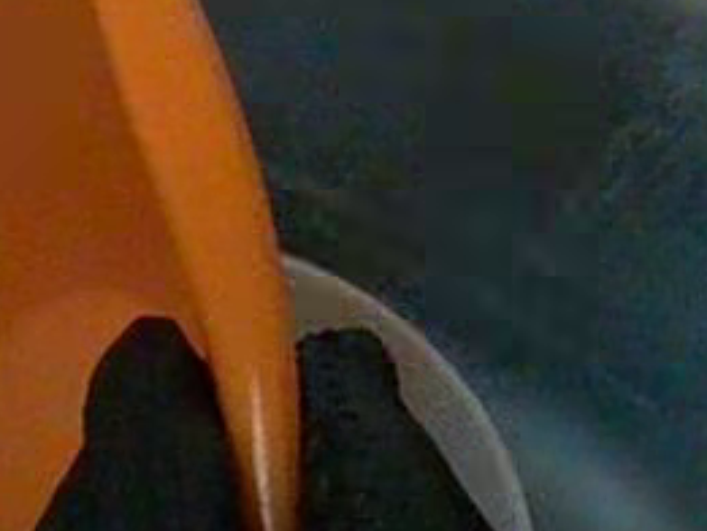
Give me the range from the camera to pixel <678, 128>. In metres, please. Answer in a sentence.

Pixel <678, 128> lies at roughly 0.374 m from the camera.

what is distance between pixel <551, 215> and pixel <315, 445>
In metres, please. Answer in a sentence.

The estimated distance from pixel <315, 445> to pixel <551, 215> is 0.324 m.

So how far away from us is pixel <128, 472> in this picture in metres? Answer in a sentence.

The picture puts pixel <128, 472> at a depth of 0.070 m.

